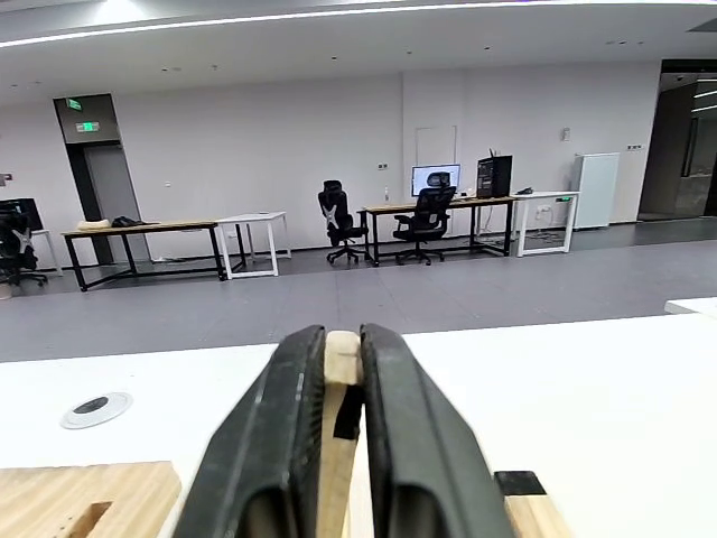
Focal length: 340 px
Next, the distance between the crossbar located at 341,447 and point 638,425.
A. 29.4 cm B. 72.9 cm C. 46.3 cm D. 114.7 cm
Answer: A
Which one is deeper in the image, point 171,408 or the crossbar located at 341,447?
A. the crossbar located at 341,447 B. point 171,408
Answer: B
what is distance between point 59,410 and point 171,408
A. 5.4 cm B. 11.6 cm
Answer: B
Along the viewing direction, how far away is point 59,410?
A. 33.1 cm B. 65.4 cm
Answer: A
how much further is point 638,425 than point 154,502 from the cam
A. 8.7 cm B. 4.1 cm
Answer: A
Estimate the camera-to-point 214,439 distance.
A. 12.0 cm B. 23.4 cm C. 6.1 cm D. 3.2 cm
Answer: C
